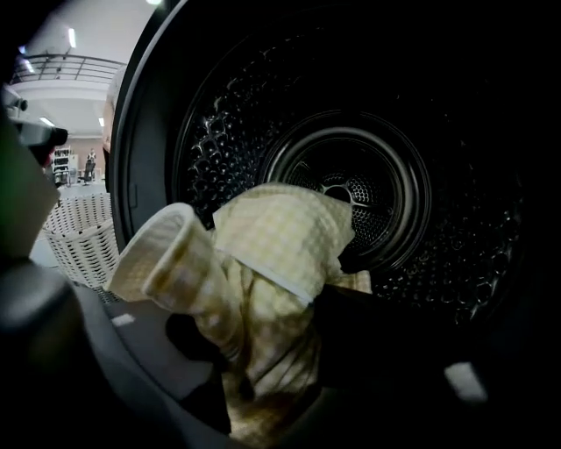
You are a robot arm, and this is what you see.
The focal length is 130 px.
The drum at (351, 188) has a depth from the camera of 387 mm.
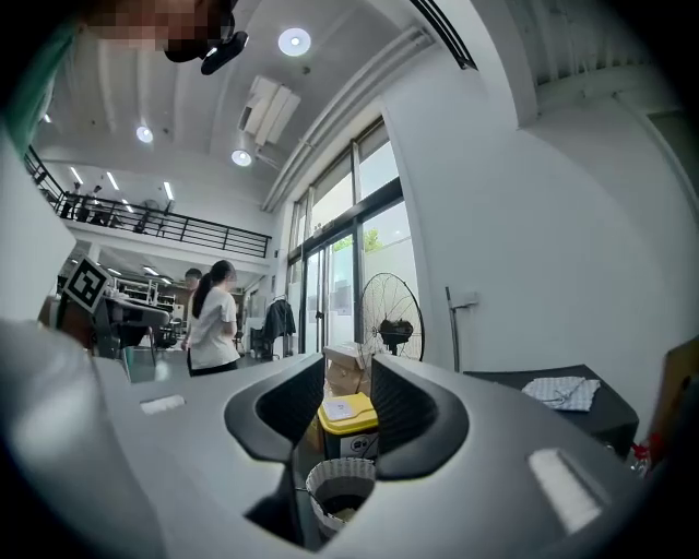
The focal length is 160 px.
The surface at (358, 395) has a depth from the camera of 1072 mm.
